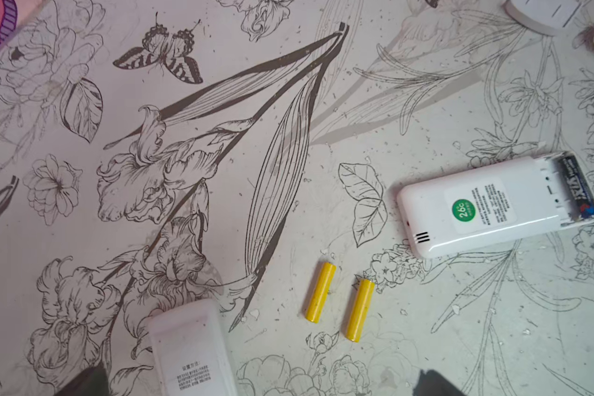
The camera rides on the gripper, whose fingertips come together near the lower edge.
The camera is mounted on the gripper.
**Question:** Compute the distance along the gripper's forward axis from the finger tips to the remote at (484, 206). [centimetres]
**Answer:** 14.1

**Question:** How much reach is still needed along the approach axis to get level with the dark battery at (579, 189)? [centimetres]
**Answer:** 14.2

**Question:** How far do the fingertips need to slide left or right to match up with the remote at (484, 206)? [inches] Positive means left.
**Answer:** -6.5

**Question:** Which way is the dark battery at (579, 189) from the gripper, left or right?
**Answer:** right

